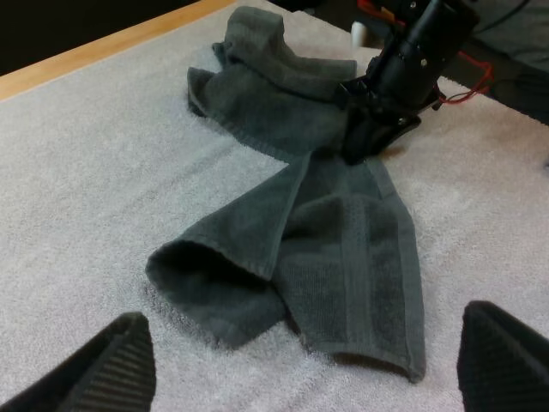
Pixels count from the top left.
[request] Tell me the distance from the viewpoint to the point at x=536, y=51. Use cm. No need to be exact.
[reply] 80 centimetres
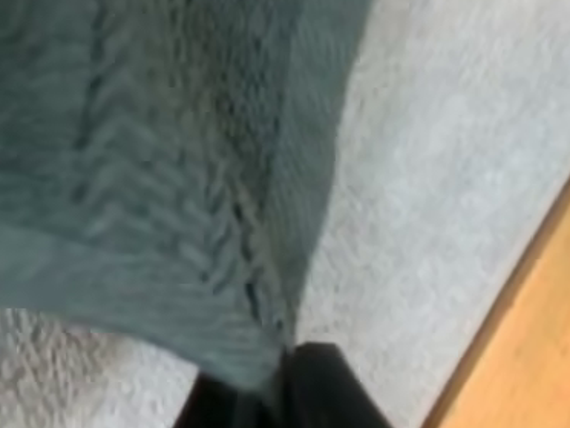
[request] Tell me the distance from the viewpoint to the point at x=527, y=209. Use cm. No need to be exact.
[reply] 26 centimetres
